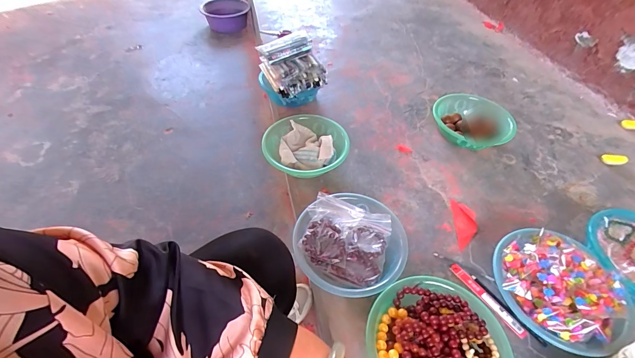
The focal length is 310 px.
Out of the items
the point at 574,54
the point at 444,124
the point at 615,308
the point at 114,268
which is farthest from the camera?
the point at 574,54

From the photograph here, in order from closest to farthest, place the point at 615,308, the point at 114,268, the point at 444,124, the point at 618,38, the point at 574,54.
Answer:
the point at 114,268 → the point at 615,308 → the point at 444,124 → the point at 618,38 → the point at 574,54

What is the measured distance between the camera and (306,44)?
93.5 cm

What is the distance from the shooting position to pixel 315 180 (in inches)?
33.68

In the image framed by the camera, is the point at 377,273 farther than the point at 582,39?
No

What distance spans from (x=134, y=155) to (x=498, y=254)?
1244mm

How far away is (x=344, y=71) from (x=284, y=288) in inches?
39.51

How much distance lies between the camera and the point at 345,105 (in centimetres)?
108.0

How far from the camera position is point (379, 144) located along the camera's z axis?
951 millimetres

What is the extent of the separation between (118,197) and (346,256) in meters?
0.853

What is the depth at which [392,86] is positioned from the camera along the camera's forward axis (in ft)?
3.805

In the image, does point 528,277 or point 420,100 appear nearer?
point 528,277

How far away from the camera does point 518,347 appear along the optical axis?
596 mm

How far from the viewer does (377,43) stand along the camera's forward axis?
1.334m

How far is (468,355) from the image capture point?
1.719ft

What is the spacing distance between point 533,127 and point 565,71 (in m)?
0.428

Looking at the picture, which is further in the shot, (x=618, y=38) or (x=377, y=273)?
(x=618, y=38)

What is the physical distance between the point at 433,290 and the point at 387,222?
0.166 meters

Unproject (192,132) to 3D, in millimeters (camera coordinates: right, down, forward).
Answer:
(-507, -188, 1255)

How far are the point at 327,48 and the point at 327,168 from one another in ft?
2.537

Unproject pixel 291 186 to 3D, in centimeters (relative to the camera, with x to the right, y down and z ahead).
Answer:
(-7.3, 2.1, 87.2)

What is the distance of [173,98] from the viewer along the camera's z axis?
1467 millimetres

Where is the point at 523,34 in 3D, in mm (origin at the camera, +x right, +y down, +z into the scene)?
(948, -666, 1417)
